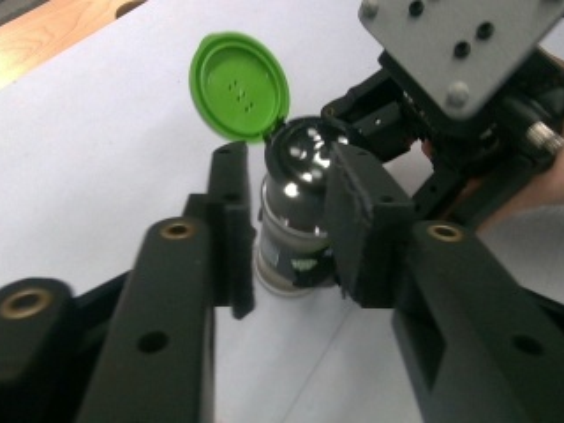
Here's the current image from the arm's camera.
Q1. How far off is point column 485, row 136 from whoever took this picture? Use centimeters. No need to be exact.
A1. 15 cm.

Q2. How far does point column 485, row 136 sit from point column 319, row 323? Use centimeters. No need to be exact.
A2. 12 cm.

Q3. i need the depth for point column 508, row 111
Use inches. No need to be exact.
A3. 5 in.

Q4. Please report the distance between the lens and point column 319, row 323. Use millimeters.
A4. 213 mm.

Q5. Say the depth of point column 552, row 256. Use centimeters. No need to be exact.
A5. 25 cm.

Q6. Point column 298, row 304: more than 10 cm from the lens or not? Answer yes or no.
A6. Yes.

